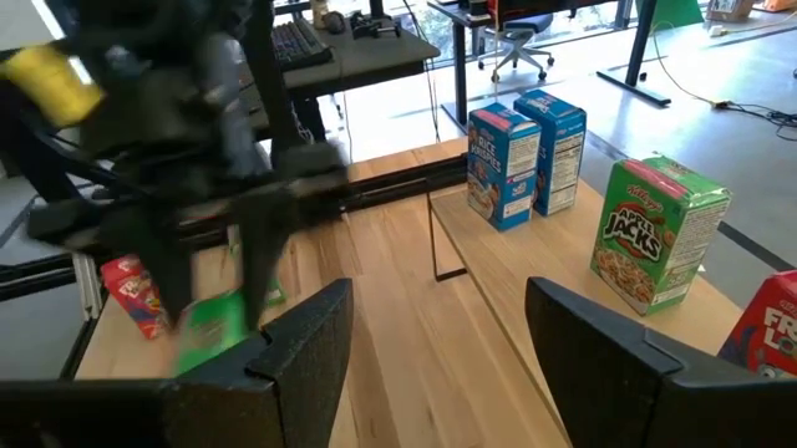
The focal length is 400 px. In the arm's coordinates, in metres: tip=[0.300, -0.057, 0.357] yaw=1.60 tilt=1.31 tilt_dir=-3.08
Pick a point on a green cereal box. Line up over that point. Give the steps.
Green cereal box: at (665, 205)
Where the gripper would land: below the image
Error right in the image ≈ 0.170 m
Error up in the image ≈ 0.171 m
Image right, in the arm's axes = (cos(yaw), sin(yaw)) = (cos(1.60), sin(1.60)) = (-0.029, 1.000)
Image up, in the arm's axes = (-sin(yaw), cos(yaw)) = (-1.000, -0.029)
Move = error right * image right + error up * image up = 0.170 * (-0.029, 1.000) + 0.171 * (-1.000, -0.029) = (-0.176, 0.165) m
Goal = tip + move = (0.300, -0.057) + (-0.176, 0.165) = (0.124, 0.108) m
Length of the move = sqrt((-0.176)^2 + 0.165^2) = 0.241 m
Lined up before the move (within 0.02 m)? 0.241 >= 0.02, so no
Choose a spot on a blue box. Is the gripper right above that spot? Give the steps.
Blue box: at (502, 132)
Where the gripper would land: below the image
Error right in the image ≈ 0.073 m
Error up in the image ≈ 0.295 m
Image right, in the arm's axes = (cos(yaw), sin(yaw)) = (cos(1.60), sin(1.60)) = (-0.029, 1.000)
Image up, in the arm's axes = (-sin(yaw), cos(yaw)) = (-1.000, -0.029)
Move = error right * image right + error up * image up = 0.073 * (-0.029, 1.000) + 0.295 * (-1.000, -0.029) = (-0.297, 0.064) m
Goal = tip + move = (0.300, -0.057) + (-0.297, 0.064) = (0.003, 0.007) m
Length of the move = sqrt((-0.297)^2 + 0.064^2) = 0.304 m
Lined up (within 0.02 m)? 0.304 >= 0.02, so no
